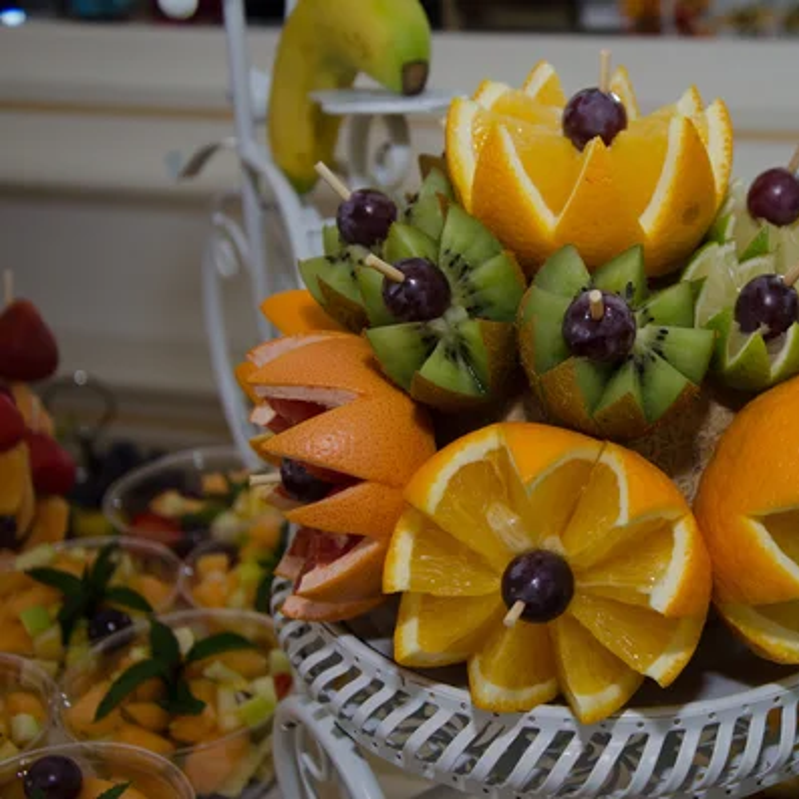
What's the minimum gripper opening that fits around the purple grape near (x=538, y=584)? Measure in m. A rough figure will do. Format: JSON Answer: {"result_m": 0.02}
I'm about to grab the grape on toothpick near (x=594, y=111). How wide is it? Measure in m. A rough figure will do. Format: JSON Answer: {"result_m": 0.02}
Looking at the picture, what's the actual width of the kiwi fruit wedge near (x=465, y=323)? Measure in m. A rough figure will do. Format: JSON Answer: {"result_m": 0.05}
